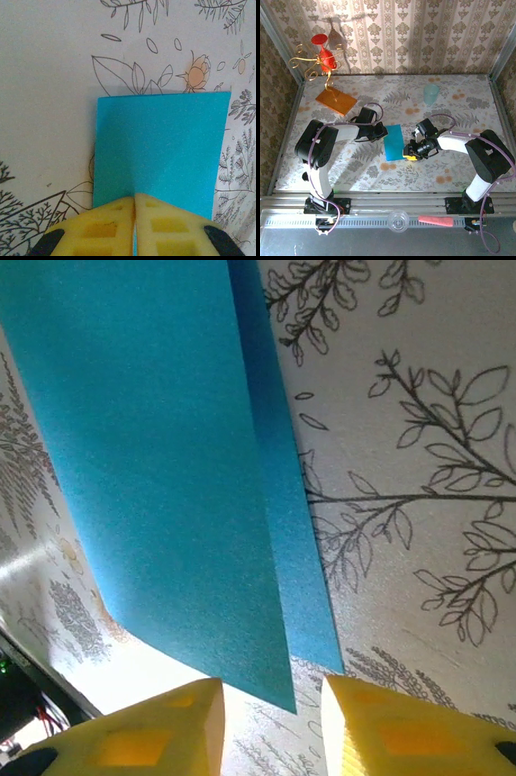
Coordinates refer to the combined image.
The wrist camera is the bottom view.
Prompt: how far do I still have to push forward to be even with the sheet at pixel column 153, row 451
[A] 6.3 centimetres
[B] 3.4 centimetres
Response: [B]

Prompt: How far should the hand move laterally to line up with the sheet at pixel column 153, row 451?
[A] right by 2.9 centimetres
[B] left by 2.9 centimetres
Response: [B]

